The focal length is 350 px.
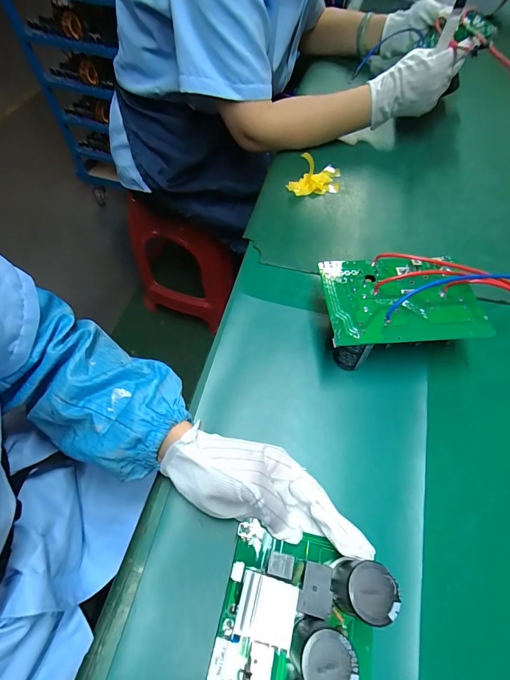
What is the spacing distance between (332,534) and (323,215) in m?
0.41

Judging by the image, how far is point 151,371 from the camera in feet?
1.08

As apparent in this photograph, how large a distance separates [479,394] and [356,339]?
0.515ft

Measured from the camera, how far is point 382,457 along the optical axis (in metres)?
0.33

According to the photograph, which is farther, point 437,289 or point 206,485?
point 437,289

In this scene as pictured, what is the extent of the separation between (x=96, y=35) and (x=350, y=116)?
97.9 centimetres

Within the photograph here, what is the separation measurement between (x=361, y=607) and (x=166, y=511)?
0.554ft

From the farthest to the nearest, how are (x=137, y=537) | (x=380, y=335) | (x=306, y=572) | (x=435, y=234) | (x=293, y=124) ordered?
(x=293, y=124)
(x=435, y=234)
(x=380, y=335)
(x=137, y=537)
(x=306, y=572)

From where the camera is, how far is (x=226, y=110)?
555mm

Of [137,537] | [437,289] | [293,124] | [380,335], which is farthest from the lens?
[293,124]

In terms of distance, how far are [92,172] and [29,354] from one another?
1.42 metres

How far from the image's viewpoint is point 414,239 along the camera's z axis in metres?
0.48

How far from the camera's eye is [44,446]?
380mm

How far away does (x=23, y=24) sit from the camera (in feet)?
3.54

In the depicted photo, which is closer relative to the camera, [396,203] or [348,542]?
[348,542]

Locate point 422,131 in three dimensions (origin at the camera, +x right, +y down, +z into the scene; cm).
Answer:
(29.7, -37.0, 61.5)

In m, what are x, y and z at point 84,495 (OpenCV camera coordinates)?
(-0.189, 0.172, 0.384)

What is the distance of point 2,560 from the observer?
0.30 metres

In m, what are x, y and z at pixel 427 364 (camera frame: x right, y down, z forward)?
(0.187, 0.027, 0.376)

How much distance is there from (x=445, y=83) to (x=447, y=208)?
0.21 meters

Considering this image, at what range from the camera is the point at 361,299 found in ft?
1.18

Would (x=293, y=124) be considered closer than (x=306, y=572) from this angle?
No

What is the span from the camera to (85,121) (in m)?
1.31
